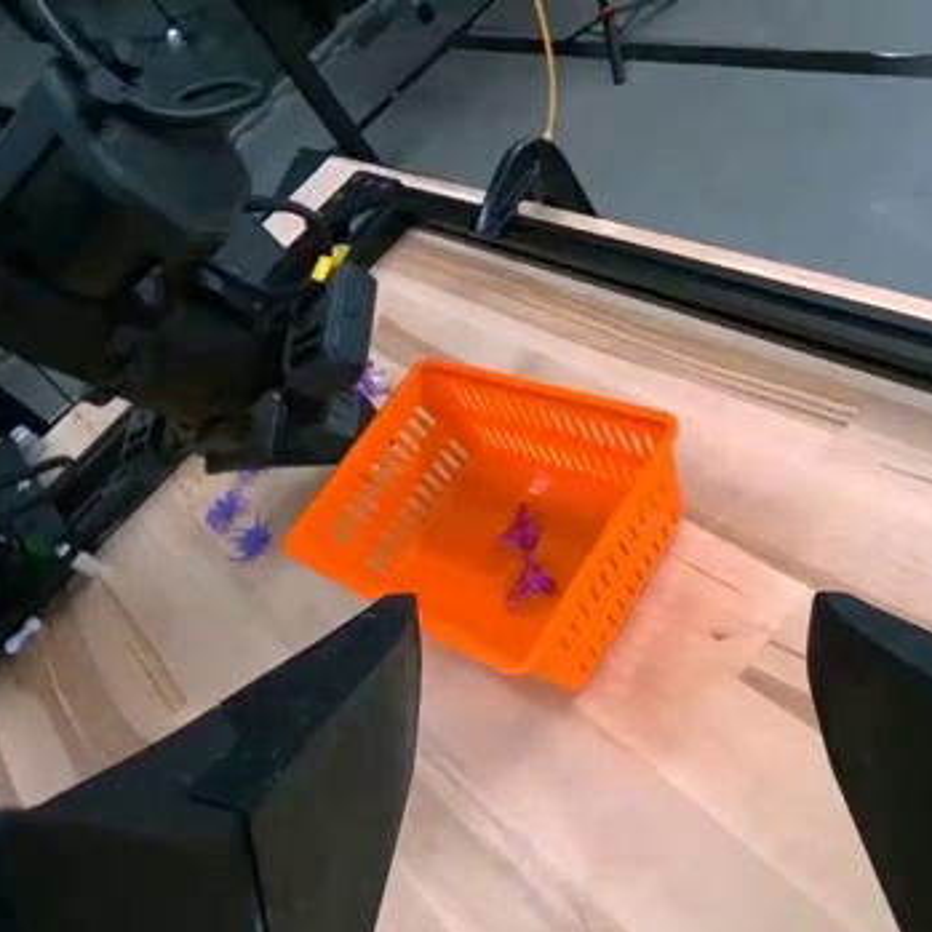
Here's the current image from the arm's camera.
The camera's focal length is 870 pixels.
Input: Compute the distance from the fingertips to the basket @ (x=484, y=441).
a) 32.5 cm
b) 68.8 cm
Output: a) 32.5 cm
